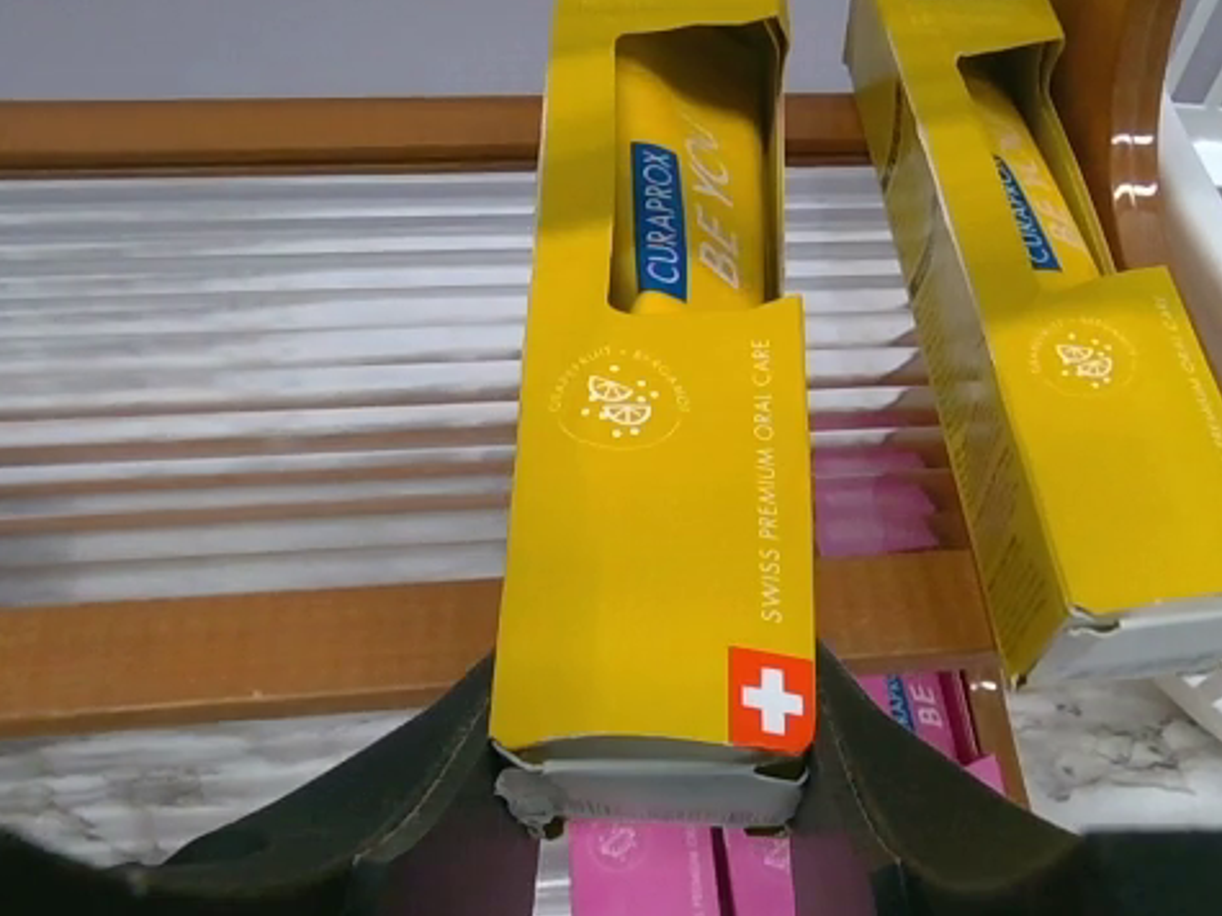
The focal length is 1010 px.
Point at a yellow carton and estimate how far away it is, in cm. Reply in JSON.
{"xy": [657, 605], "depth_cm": 10.8}
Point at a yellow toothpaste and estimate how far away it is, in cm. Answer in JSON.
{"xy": [693, 225], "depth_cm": 14.4}
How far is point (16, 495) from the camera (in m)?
0.325
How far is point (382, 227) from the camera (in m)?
0.220
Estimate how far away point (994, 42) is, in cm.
19.7
